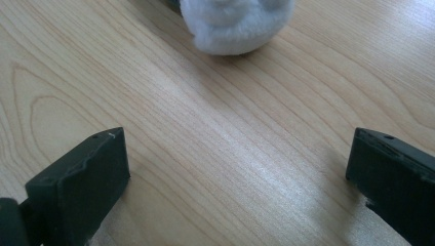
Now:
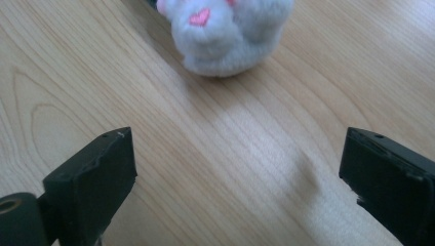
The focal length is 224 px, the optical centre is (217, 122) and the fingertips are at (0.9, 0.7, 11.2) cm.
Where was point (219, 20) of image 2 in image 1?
out of view
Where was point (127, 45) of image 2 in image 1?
[133, 36]
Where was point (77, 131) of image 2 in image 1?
[81, 121]
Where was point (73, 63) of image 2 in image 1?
[76, 55]
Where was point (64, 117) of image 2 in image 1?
[66, 107]
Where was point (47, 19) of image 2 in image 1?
[50, 18]
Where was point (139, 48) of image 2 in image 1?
[144, 38]
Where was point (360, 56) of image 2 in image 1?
[372, 33]
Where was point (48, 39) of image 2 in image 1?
[51, 35]
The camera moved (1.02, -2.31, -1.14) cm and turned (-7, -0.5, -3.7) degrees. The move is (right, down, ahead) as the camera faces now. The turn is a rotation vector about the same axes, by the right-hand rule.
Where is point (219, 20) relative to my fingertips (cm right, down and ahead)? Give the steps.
In image 1: out of view, so can't triangulate
Estimated depth ≈ 8.8 cm
Right of the camera = (x − centre x) × depth / focal length = (219 − 217) × 8.8 / 224 = 0.1 cm
Down from the camera = (y − centre y) × depth / focal length = (20 − 122) × 8.8 / 224 = -4.0 cm
Offset = (right, down, depth) − fingertips = (0.1, -4.0, 8.8) − (0.9, 0.7, 11.2) = (-0.8, -4.7, -2.4) cm
If I closed now, would that point be between the fingertips? no
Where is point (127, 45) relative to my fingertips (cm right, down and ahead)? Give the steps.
In image 1: (133, 36)
Lens distortion: small
Without the rotation = (133, 36) rotated by (7, 0.5, 3.7) degrees = (137, -2)
Disparity in y = -2 − 45 = -47 px
Pixels from centre = -2 − 122 = -124 px
Depth = (focal length × move down − pixels from centre × move ahead) / disparity = (224 × (-2.31) − (-124) × (-1.14)) / (-47) = (-517.44 − 141.36) / (-47) = -658.8 / (-47) = 14.0 cm
Right of the camera = (x − centre x) × depth / focal length = (127 − 217) × 14.0 / 224 = -5.6 cm
Down from the camera = (y − centre y) × depth / focal length = (45 − 122) × 14.0 / 224 = -4.8 cm
Offset = (right, down, depth) − fingertips = (-5.6, -4.8, 14.0) − (0.9, 0.7, 11.2) = (-6.5, -5.5, 2.8) cm
If I closed now, would that point be between the fingertips? no
